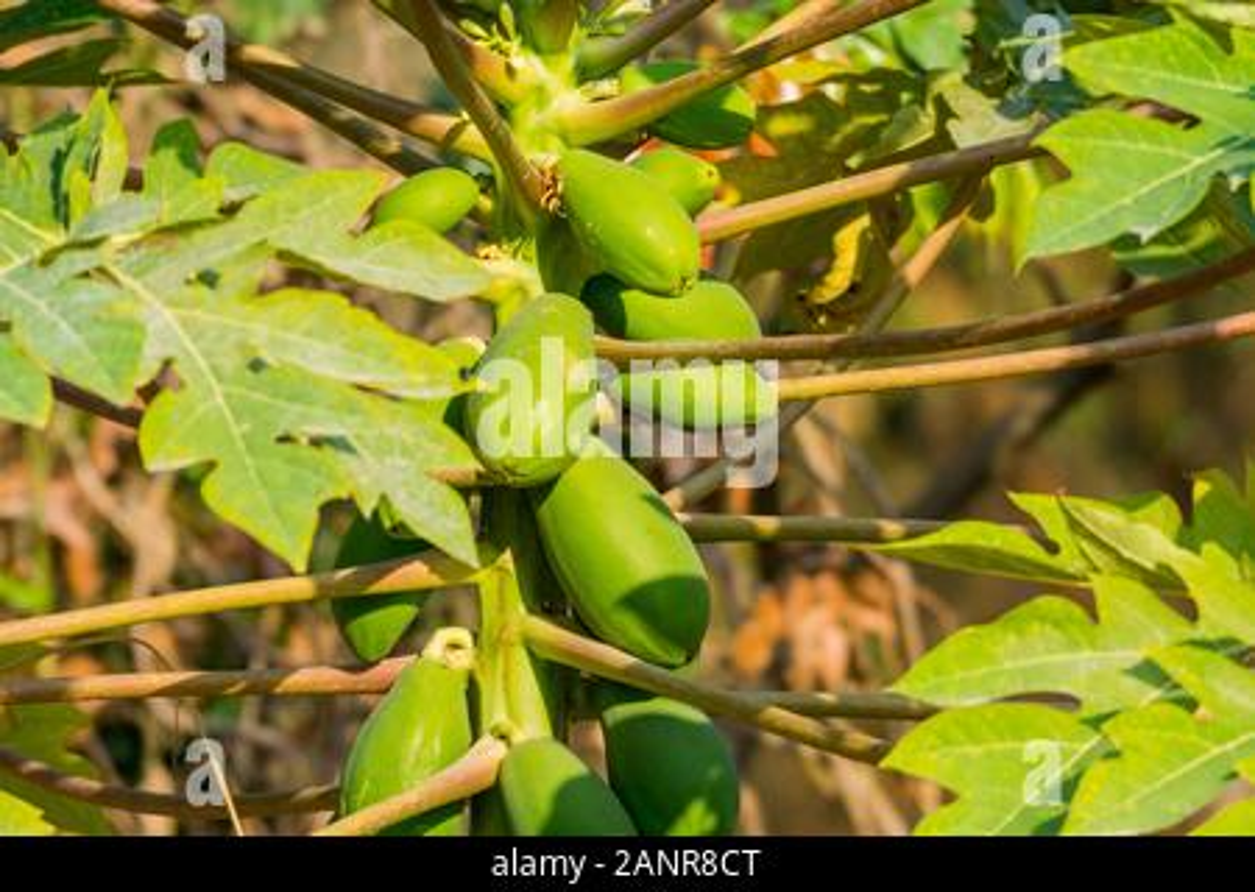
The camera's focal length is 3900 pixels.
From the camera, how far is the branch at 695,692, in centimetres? The camera is 296.2 cm from the branch at 695,692.
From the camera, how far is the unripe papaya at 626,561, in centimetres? The camera is 296.3 cm from the unripe papaya at 626,561.
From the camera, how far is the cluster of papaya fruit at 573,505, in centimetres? The camera is 299.7 cm from the cluster of papaya fruit at 573,505.
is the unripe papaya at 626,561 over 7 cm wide yes
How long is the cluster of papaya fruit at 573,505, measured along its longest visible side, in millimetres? It measures roughly 601 mm.
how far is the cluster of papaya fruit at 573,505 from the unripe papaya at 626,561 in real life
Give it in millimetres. Best guess: 67 mm.
